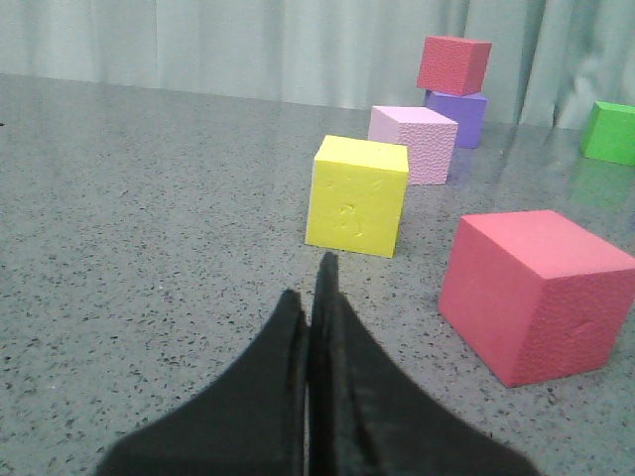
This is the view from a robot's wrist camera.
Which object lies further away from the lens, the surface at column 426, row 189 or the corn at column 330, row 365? The camera can't see the corn from here.
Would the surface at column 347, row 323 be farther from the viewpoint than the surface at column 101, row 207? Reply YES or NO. NO
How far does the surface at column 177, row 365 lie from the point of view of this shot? 21.5 centimeters
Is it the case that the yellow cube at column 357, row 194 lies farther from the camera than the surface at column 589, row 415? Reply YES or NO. YES
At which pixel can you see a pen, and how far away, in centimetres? There isn't a pen in this view.
